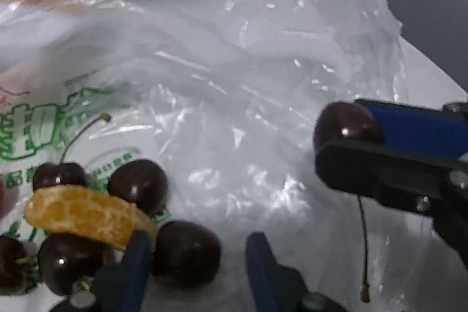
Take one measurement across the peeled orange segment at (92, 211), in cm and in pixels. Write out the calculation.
Real span: about 1.8 cm
Endpoints: (86, 237), (97, 191)
Apparent span = sqrt((97 - 86)^2 + (237 - 191)^2) = 47 px
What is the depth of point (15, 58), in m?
0.135
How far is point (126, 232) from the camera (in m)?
0.118
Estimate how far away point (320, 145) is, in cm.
10.4
